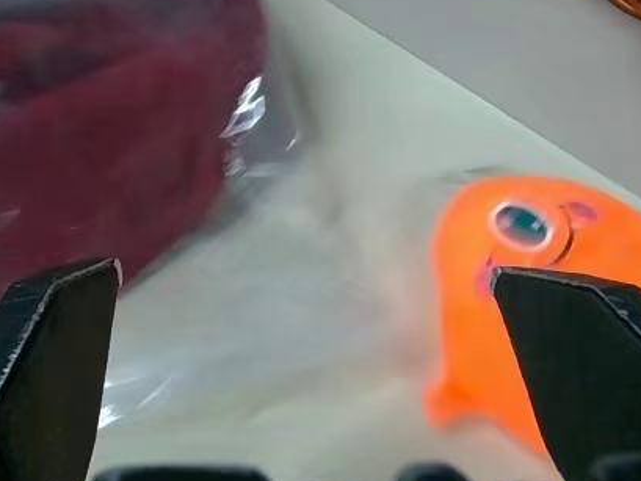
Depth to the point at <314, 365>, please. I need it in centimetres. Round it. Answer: roughly 20 cm
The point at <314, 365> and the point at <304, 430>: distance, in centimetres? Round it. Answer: roughly 2 cm
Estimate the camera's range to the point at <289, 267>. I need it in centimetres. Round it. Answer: roughly 22 cm
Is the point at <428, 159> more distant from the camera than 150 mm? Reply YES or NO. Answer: YES
